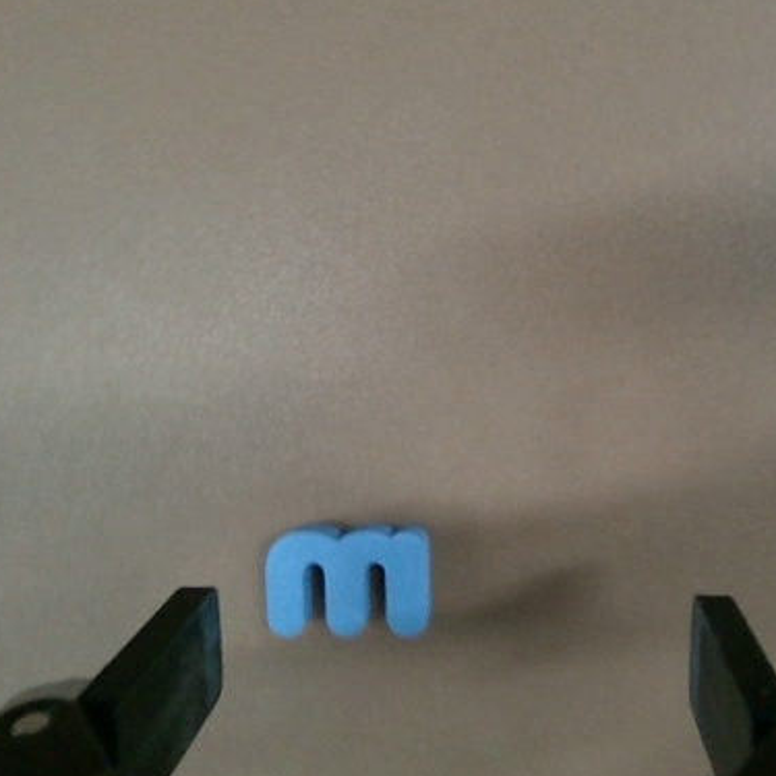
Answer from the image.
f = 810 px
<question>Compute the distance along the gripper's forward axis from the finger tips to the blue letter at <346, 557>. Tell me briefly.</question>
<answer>Roughly 1.8 centimeters ahead of the tips.</answer>
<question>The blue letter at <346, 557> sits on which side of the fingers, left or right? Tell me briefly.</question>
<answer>My answer: left.</answer>
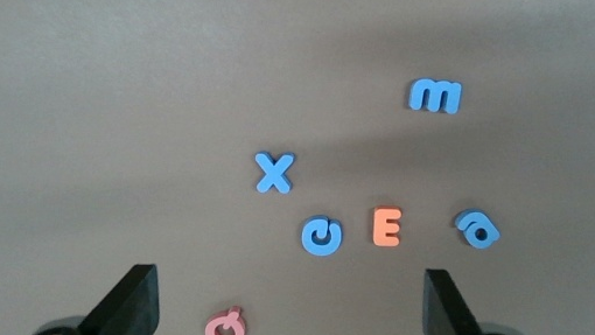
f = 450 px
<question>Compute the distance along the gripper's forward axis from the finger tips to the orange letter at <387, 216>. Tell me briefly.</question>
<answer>Roughly 19.4 centimeters ahead of the tips.</answer>
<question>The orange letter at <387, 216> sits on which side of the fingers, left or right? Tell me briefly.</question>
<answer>My answer: right.</answer>
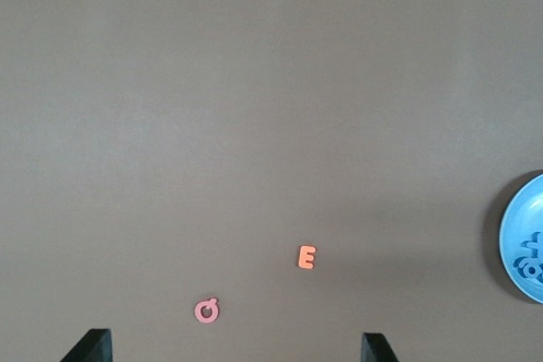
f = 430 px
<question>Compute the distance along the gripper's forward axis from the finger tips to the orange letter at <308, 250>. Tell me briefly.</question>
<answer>Roughly 43.7 centimeters ahead of the tips.</answer>
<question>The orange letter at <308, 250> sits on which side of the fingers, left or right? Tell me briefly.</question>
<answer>My answer: right.</answer>
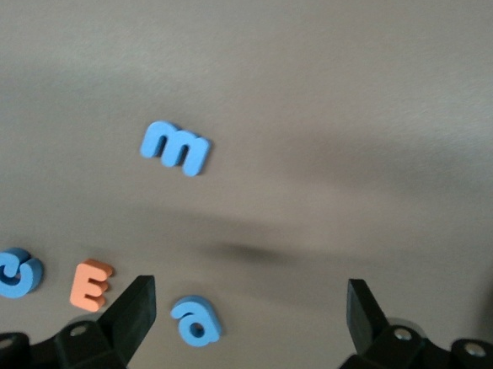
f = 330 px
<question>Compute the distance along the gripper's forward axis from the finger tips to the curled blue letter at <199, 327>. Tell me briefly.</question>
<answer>Roughly 5.3 centimeters ahead of the tips.</answer>
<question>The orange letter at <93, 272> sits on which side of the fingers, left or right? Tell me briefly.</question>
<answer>My answer: left.</answer>
